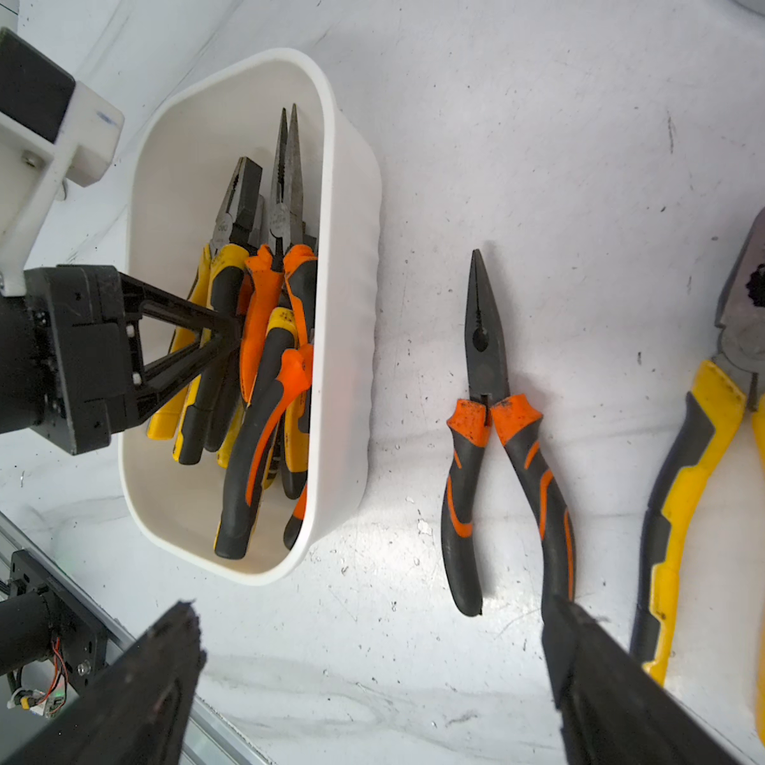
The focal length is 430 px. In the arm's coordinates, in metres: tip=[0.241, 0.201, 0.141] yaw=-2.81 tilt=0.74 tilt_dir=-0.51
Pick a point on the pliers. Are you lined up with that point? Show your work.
Pliers: pixel (755, 375)
Where the gripper would land if it went straight down: (516, 513)
Error right in the picture ≈ 0.085 m
Error up in the picture ≈ 0.057 m
Picture right, in the arm's axes = (cos(yaw), sin(yaw)) = (cos(-2.81), sin(-2.81)) = (-0.946, -0.326)
Picture up, in the arm's axes = (-sin(yaw), cos(yaw)) = (0.326, -0.946)
Move = error right × picture right + error up × picture up = 0.085 × (-0.946, -0.326) + 0.057 × (0.326, -0.946) = (-0.062, -0.082) m
New position = tip + move = (0.241, 0.201) + (-0.062, -0.082) = (0.179, 0.119) m
Distance to move = √((-0.062)² + (-0.082)²) = 0.103 m
Lined up (within 0.02 m)? 0.103 ≥ 0.02, so no
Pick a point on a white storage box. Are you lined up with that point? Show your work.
White storage box: pixel (215, 123)
Where the gripper would land if it went straight down: (516, 513)
Error right in the picture ≈ -0.162 m
Error up in the picture ≈ 0.206 m
Picture right, in the arm's axes = (cos(yaw), sin(yaw)) = (cos(-2.81), sin(-2.81)) = (-0.946, -0.326)
Picture up, in the arm's axes = (-sin(yaw), cos(yaw)) = (0.326, -0.946)
Move = error right × picture right + error up × picture up = -0.162 × (-0.946, -0.326) + 0.206 × (0.326, -0.946) = (0.220, -0.142) m
New position = tip + move = (0.241, 0.201) + (0.220, -0.142) = (0.461, 0.059) m
Distance to move = √(0.220² + (-0.142)²) = 0.262 m
Lined up (within 0.02 m)? 0.262 ≥ 0.02, so no
